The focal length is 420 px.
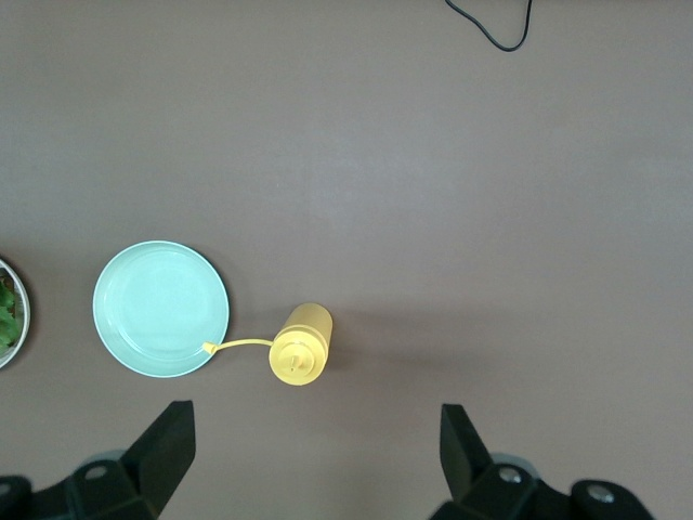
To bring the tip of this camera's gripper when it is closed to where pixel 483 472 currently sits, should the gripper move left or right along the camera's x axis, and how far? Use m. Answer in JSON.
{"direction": "right", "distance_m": 0.046}

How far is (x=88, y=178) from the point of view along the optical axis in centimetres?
61.1

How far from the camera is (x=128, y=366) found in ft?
1.990

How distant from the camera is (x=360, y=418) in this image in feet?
2.051

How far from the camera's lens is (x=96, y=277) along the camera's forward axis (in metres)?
0.623

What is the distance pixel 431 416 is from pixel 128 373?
462 millimetres

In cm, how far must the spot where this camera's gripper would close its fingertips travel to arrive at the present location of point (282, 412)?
50.2

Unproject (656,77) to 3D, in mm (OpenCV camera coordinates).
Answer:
(424, -254, 573)

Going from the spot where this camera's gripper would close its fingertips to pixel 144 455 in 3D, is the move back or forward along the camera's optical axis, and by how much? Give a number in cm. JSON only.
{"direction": "back", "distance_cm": 4.9}

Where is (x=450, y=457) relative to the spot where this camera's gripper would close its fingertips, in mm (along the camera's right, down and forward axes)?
(43, 2, -32)

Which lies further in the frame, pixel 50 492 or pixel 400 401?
pixel 400 401

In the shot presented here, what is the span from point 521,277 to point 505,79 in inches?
10.99

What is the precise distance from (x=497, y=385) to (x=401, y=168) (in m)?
0.346

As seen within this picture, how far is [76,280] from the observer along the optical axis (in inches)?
24.57

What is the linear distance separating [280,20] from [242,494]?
705mm

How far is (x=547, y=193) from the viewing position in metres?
0.590

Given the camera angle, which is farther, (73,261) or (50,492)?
(73,261)

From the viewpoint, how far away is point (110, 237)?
24.29 inches

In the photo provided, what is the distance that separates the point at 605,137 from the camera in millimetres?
581

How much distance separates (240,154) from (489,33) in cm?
38.7

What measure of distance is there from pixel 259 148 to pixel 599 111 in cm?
48.0

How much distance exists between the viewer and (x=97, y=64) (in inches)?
23.52

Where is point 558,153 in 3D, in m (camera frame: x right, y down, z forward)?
(0.294, -0.153, 0.585)

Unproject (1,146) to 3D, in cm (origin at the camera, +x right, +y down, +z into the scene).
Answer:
(-51.1, -16.9, 61.1)

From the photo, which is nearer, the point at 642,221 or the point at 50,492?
the point at 50,492
